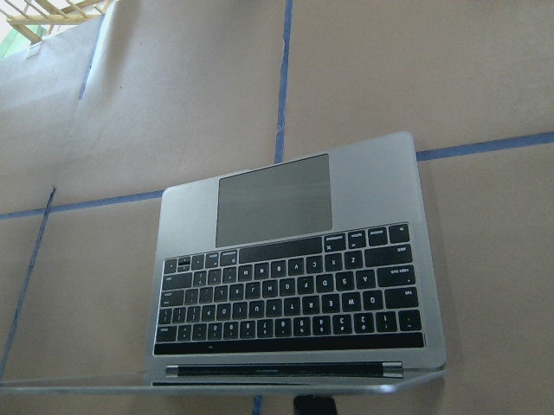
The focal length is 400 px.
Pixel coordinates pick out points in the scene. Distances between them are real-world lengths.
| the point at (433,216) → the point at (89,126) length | 55.4 cm |
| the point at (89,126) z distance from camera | 65.4 cm |
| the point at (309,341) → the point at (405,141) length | 20.8 cm |
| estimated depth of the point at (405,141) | 38.4 cm |
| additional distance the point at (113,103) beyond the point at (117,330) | 17.2 cm |
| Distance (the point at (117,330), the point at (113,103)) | 36.6 cm |
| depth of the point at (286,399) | 35.8 cm |
